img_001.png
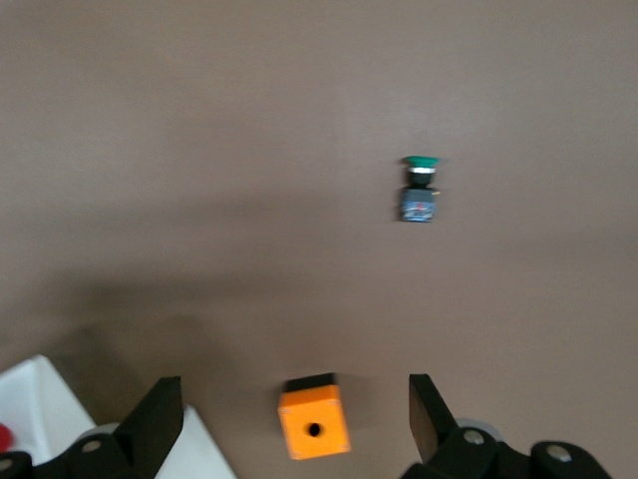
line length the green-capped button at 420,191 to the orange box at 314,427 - 32.8 centimeters
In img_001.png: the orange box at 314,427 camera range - 49.6 centimeters
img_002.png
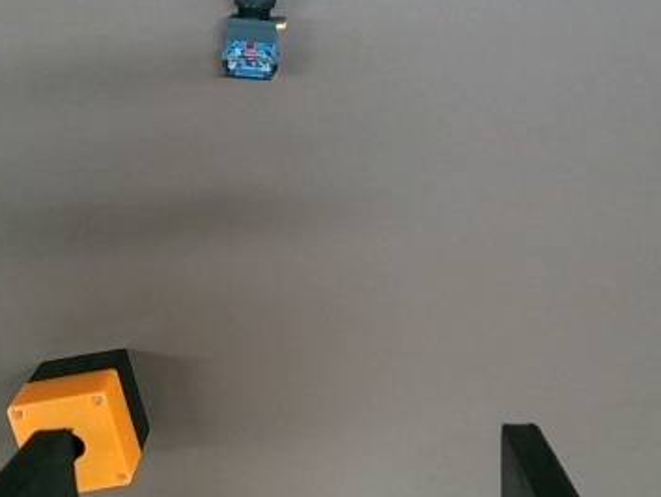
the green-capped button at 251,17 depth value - 46.8 centimeters
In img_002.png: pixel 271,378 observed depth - 58.8 centimeters
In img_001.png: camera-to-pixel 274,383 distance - 54.4 centimeters
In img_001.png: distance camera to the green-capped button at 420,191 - 46.3 centimeters
